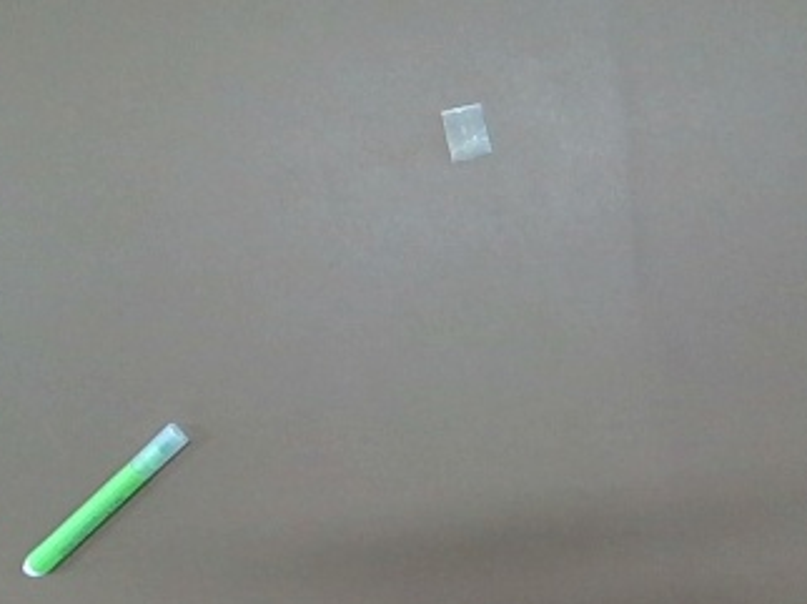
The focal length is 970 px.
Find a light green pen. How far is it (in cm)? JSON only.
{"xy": [104, 507], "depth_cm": 59.7}
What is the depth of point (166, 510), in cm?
60.3
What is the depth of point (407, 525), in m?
0.598
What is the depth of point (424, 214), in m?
0.578
